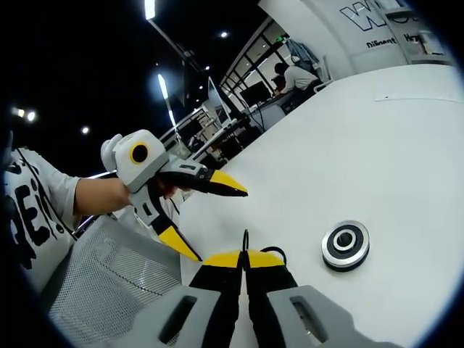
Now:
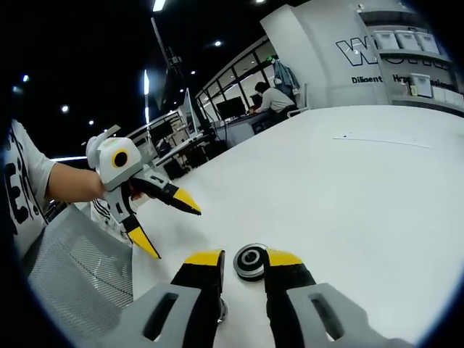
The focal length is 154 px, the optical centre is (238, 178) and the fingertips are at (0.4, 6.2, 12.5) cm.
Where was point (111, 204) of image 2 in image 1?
[137, 206]
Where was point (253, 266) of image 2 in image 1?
[348, 252]
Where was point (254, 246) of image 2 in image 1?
[346, 225]
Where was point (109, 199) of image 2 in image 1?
[135, 202]
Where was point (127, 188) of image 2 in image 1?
[156, 186]
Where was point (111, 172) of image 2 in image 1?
[132, 171]
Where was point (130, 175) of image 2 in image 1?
[156, 169]
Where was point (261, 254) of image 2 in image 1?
[357, 234]
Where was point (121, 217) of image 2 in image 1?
[150, 219]
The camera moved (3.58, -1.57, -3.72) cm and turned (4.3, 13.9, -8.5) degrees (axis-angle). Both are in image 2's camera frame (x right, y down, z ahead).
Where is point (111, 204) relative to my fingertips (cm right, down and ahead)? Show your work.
Match in image 1: (137, 206)
Lens distortion: too large to triangulate
Estimated depth ≈ 16.3 cm
Right of the camera ≈ -18.5 cm
Down from the camera ≈ 3.8 cm
Offset = (right, down, depth) - fingertips = (-18.5, 3.8, 16.3) - (0.4, 6.2, 12.5) = (-18.9, -2.4, 3.8) cm
Between the fingers? no
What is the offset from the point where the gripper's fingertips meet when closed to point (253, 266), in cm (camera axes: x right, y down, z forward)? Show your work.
Match in image 1: (348, 252)
Lens distortion: too large to triangulate
Estimated depth ≈ 13.2 cm
Right of the camera ≈ 1.4 cm
Down from the camera ≈ 8.6 cm
Offset = (right, down, depth) - fingertips = (1.4, 8.6, 13.2) - (0.4, 6.2, 12.5) = (1.0, 2.4, 0.7) cm
Between the fingers? no
